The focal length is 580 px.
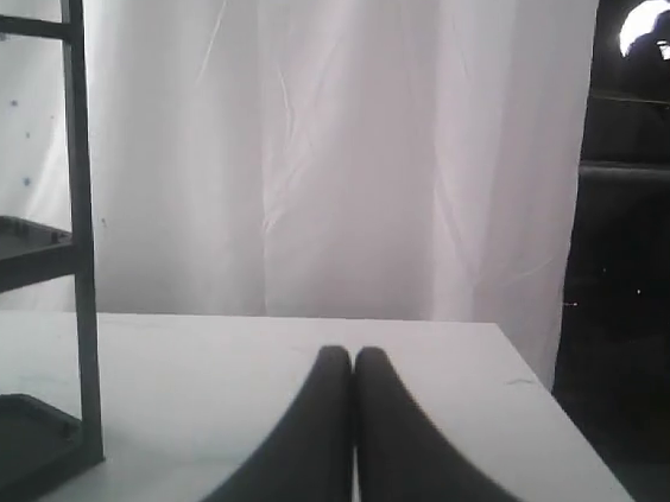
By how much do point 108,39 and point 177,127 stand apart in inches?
5.35

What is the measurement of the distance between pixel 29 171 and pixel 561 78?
0.740 metres

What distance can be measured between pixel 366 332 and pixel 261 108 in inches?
13.12

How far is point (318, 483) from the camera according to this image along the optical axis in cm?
7.0

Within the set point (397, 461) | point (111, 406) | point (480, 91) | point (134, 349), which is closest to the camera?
point (397, 461)

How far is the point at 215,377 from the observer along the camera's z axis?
614mm

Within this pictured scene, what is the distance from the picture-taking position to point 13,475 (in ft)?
1.465

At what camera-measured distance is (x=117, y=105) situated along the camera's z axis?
0.785 meters

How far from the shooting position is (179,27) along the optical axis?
75.9 centimetres

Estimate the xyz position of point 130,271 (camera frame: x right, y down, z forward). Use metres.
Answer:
(-0.295, 0.029, 0.853)

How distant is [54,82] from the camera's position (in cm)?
78.4

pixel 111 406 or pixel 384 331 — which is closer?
pixel 111 406

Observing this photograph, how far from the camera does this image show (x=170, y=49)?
76.7 centimetres

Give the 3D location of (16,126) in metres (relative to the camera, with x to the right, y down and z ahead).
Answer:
(-0.428, -0.168, 0.797)

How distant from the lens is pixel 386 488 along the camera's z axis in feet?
0.227

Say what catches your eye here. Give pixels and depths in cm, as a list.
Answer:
- table [441, 368]: 66.4 cm

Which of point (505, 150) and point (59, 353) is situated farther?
point (505, 150)

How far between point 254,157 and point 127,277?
0.256 m
